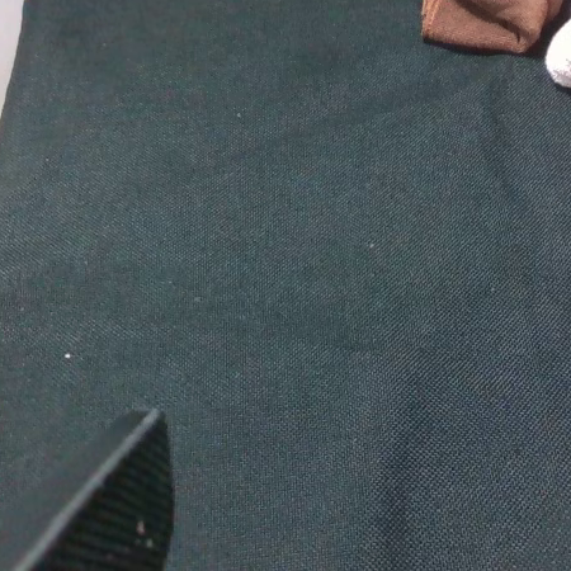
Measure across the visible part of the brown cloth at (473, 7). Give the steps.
Physical size ~ 8.5 cm
Opposite edges: (424, 7), (560, 7)
Size in the image = 560 - 424 = 136 px
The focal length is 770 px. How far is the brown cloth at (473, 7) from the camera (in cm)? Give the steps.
Depth = focal length * physical size / size in the image = 770 * 8.5 / 136 = 48.1 cm
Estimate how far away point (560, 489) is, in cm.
35.0
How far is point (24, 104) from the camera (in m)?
0.491
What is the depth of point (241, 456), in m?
0.365
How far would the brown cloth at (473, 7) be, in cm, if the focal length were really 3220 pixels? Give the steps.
Depth = focal length * physical size / size in the image = 3220 * 8.5 / 136 = 201.2 cm
